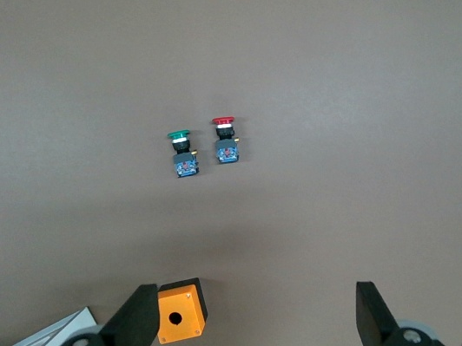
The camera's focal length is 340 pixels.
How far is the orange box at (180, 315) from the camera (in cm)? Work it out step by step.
Real size ≈ 9.7 cm
Endpoints: (173, 283), (185, 338)
Apparent size = √((185 − 173)² + (338 − 283)²) = 56 px
Distance from the camera = focal length × real size ÷ apparent size = 340 × 9.7 ÷ 56 = 58.9 cm
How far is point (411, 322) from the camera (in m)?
0.635
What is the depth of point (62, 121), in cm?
59.3
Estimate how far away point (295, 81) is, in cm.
59.5
